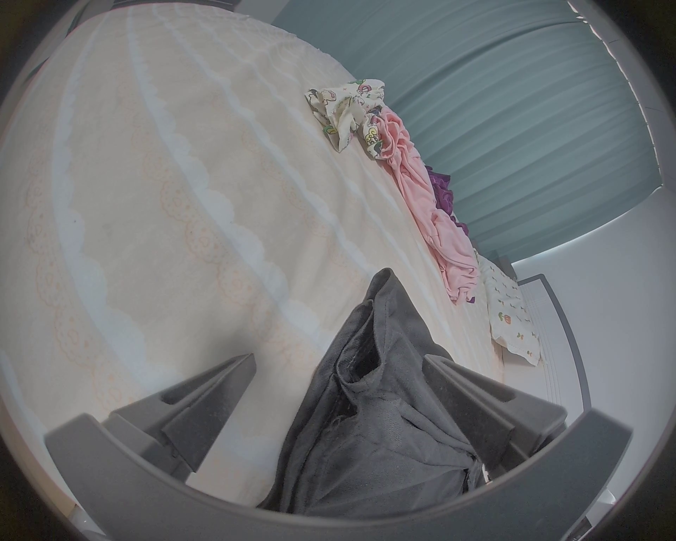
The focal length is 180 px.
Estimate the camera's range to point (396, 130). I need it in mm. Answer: 259 millimeters
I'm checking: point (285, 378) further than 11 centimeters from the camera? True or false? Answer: false
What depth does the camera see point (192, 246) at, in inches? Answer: 3.0 inches
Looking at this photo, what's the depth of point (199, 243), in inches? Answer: 3.2 inches
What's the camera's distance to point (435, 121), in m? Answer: 0.989 meters
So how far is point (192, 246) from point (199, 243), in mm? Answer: 4 millimeters
